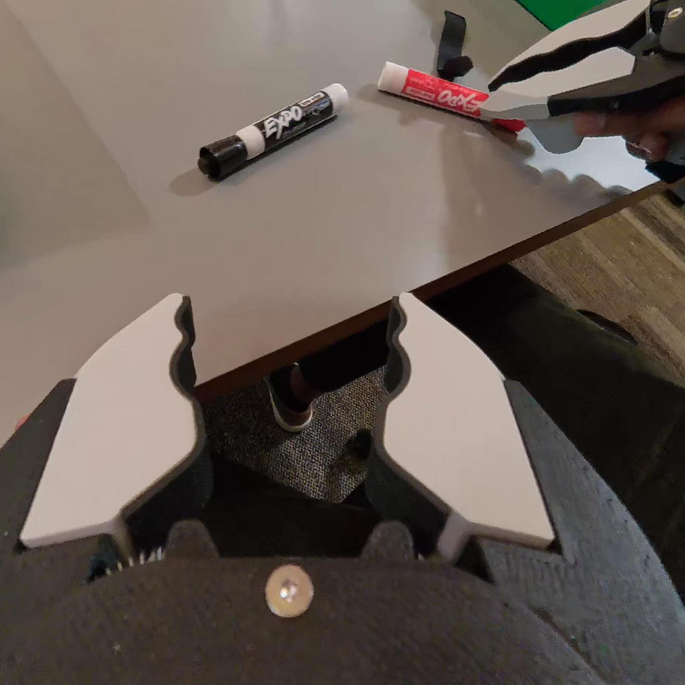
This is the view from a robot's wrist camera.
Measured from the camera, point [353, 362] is 47.0 cm away.
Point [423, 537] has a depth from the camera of 7.2 cm.
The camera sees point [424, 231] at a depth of 24.7 cm.
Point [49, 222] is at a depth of 17.7 cm.
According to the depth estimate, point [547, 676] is 4.8 cm from the camera.
